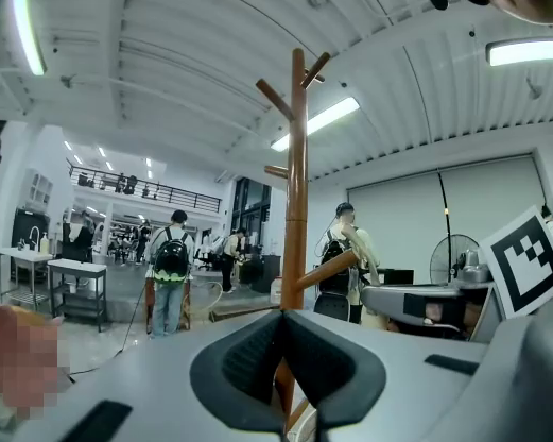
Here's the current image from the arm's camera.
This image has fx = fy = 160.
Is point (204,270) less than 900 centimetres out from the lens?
yes
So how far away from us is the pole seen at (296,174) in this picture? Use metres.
0.27 metres
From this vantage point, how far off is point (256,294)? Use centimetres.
370 centimetres
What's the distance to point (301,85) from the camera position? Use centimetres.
33 centimetres
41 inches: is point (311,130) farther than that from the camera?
yes
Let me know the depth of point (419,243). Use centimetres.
241 centimetres
